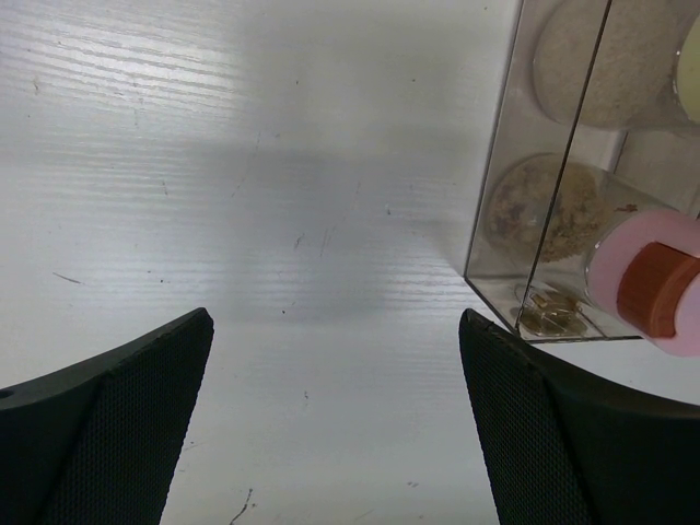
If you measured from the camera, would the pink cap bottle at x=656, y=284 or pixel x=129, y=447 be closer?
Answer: pixel x=129, y=447
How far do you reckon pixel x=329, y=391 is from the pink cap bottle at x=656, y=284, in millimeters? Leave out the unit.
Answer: 185
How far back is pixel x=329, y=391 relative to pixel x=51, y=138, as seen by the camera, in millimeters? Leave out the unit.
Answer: 82
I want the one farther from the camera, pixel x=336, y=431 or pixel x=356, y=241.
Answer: pixel x=336, y=431
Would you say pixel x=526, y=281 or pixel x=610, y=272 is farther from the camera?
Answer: pixel x=526, y=281
